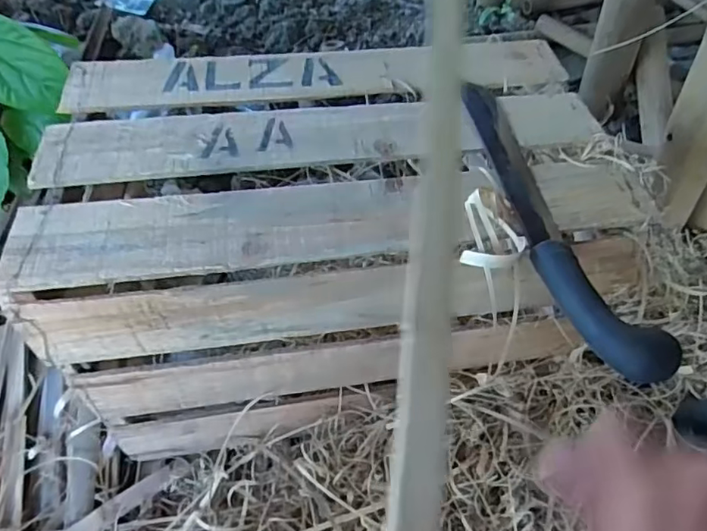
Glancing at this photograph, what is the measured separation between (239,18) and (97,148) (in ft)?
3.330

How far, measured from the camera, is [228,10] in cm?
146.2

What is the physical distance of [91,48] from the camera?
4.357 feet

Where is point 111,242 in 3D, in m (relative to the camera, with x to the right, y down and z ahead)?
(-0.211, -0.020, 0.495)

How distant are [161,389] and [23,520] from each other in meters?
0.280

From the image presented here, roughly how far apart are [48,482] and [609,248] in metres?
0.722

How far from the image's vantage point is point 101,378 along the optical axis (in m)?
0.573

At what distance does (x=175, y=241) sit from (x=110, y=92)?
243mm

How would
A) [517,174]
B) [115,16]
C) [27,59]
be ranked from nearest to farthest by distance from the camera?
[517,174] → [27,59] → [115,16]

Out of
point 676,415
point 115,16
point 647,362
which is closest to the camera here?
point 647,362

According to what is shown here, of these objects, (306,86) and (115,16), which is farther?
(115,16)

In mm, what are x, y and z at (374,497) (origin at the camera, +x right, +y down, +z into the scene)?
(24, 258, 619)

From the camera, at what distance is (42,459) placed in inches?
28.73

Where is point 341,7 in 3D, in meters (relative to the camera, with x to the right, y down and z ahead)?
(-0.031, -0.685, 1.473)

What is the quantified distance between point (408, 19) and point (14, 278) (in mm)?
1253

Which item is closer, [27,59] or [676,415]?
[676,415]

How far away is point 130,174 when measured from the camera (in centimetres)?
54.3

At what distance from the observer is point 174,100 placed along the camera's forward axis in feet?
2.070

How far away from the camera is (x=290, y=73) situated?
65.8 cm

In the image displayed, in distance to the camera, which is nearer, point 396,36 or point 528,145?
point 528,145

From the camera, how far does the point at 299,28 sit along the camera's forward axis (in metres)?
1.412

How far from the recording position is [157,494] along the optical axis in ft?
2.297

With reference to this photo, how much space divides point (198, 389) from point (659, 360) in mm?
449
